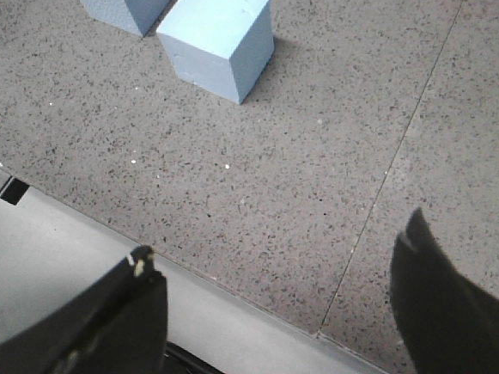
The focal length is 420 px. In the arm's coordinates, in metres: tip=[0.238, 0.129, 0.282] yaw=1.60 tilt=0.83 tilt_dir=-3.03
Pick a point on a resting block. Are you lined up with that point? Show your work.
Resting block: pixel (216, 33)
Going straight down, the gripper lands at: (303, 330)
Error right in the picture ≈ -0.049 m
Error up in the picture ≈ 0.188 m
Picture right, in the arm's axes = (cos(yaw), sin(yaw)) = (cos(1.60), sin(1.60)) = (-0.029, 1.000)
Picture up, in the arm's axes = (-sin(yaw), cos(yaw)) = (-1.000, -0.029)
Move = error right × picture right + error up × picture up = -0.049 × (-0.029, 1.000) + 0.188 × (-1.000, -0.029) = (-0.187, -0.054) m
Goal = tip + move = (0.238, 0.129) + (-0.187, -0.054) = (0.051, 0.075) m
Distance to move = √((-0.187)² + (-0.054)²) = 0.195 m
Lined up (within 0.02 m)? 0.195 ≥ 0.02, so no
